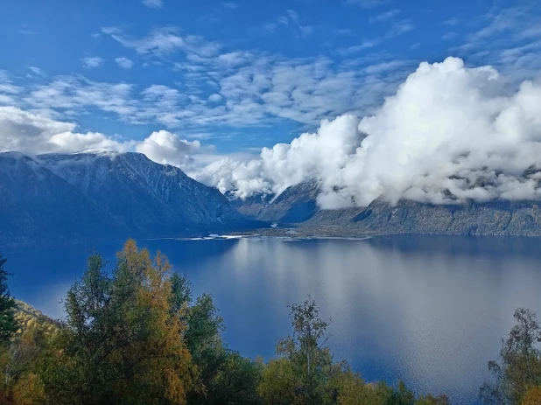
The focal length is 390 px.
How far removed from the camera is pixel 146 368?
856 inches

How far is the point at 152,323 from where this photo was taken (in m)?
22.0

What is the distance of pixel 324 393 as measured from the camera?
31359mm

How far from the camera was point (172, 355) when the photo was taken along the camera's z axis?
73.9 feet

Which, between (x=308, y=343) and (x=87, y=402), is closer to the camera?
(x=87, y=402)

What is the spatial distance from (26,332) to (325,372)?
38.0 metres

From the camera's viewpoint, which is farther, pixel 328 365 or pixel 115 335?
pixel 328 365

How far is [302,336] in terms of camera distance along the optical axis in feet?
100

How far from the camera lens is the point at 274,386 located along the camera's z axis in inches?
1212

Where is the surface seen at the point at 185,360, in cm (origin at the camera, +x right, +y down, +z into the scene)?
(-495, 918, 2236)

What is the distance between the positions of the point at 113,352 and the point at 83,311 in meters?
2.83

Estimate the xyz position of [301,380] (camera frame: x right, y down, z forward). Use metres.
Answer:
(2.39, 13.68, 29.70)

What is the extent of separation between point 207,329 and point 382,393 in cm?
3173

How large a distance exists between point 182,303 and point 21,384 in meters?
13.0

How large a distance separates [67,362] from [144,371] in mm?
4043

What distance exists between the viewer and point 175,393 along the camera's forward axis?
21562 mm

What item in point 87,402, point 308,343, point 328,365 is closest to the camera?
point 87,402

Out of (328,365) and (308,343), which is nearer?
(308,343)

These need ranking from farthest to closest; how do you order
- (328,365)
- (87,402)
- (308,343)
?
(328,365) > (308,343) > (87,402)

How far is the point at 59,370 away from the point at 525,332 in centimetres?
4198

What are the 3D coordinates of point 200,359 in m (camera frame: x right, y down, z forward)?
(-5.06, 11.26, 27.72)

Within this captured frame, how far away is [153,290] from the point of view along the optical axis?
79.6ft

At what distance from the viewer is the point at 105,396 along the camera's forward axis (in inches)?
814
